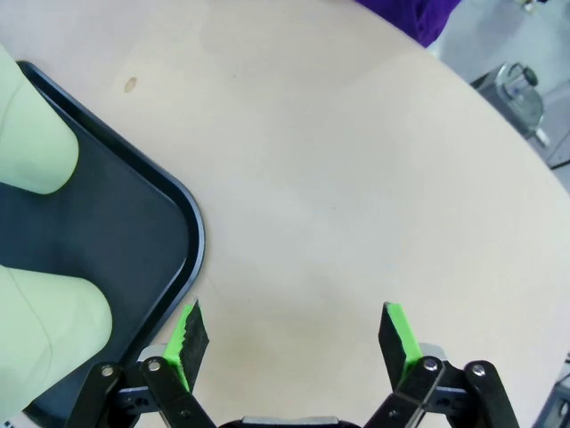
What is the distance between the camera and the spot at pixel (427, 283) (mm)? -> 264 millimetres
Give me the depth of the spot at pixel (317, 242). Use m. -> 0.257 metres
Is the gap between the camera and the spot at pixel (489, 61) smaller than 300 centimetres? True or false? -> true
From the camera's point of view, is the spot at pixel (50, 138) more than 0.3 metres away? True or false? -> false
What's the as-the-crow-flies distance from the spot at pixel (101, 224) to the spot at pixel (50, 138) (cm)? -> 8.1 centimetres
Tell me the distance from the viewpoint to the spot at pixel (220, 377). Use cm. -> 23.1 centimetres
